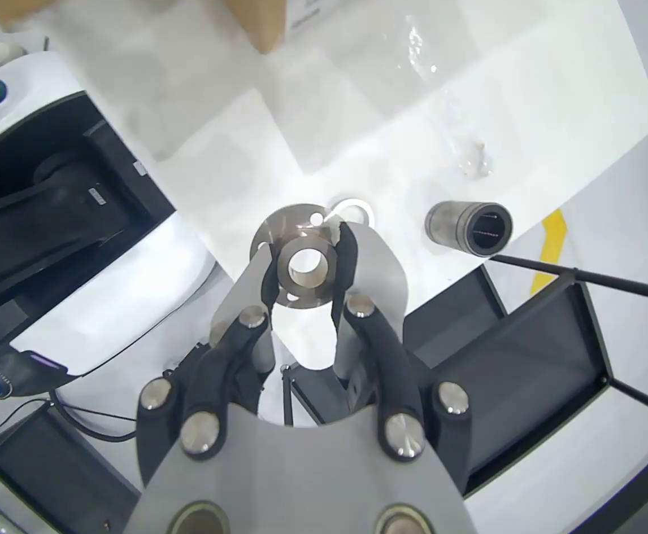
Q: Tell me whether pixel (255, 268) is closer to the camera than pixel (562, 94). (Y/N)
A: Y.
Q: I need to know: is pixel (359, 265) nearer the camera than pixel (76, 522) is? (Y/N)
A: Y.
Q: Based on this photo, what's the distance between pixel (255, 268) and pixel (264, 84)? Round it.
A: 0.24 metres.
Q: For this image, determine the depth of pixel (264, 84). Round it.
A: 0.25 metres.
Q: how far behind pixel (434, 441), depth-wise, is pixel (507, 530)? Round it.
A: 1.37 metres.
